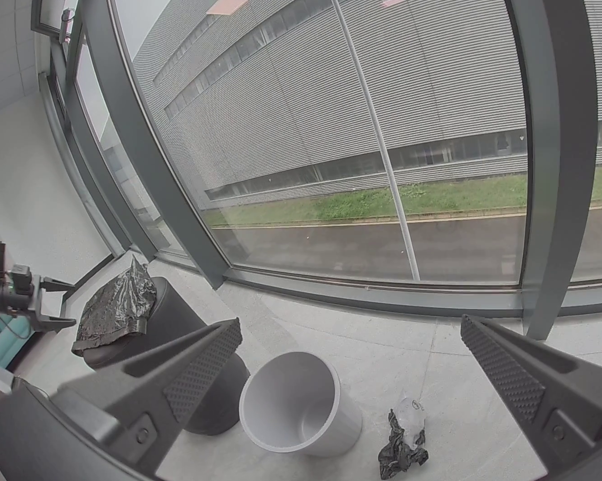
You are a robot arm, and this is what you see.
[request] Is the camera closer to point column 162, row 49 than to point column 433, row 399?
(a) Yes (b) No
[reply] b
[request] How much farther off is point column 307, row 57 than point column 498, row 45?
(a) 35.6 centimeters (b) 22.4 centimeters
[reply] b
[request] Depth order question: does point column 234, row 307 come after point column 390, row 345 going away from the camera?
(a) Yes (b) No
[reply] a
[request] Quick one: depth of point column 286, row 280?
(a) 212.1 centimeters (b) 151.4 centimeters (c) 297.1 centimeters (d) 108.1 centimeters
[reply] d
